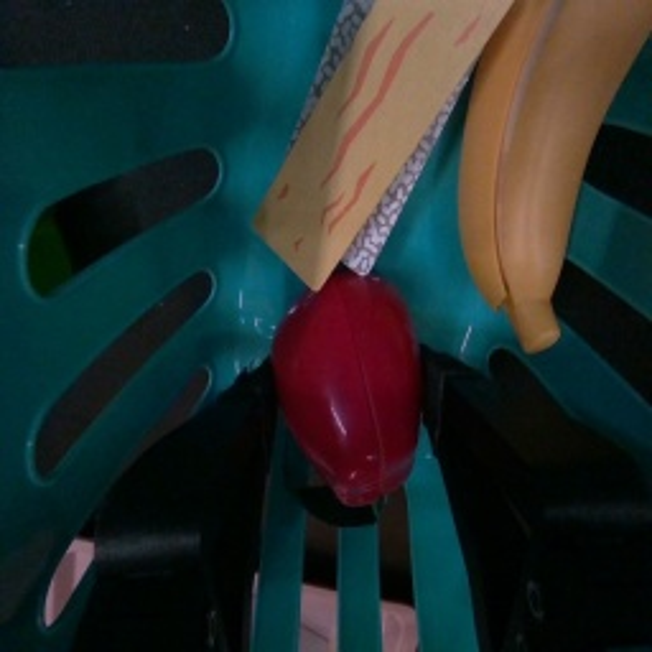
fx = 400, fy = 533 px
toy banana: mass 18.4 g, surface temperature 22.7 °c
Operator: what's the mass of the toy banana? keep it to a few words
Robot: 18.4 g
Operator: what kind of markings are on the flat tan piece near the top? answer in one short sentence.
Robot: it has wavy reddish streaks on it.
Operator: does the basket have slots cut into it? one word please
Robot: yes
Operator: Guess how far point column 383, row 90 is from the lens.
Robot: 11.0 cm
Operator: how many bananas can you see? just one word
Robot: one
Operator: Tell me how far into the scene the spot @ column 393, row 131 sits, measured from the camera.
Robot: 11.1 cm
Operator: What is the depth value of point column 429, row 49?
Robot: 10.6 cm
